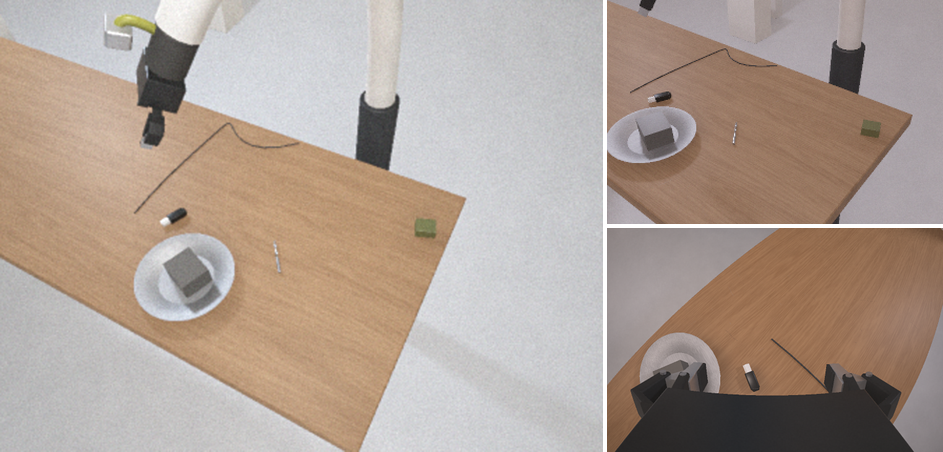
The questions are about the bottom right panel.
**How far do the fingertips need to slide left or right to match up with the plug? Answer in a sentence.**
My estimate is 2.6 cm to the left.

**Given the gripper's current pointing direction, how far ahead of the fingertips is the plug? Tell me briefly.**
Estimated 17.0 cm.

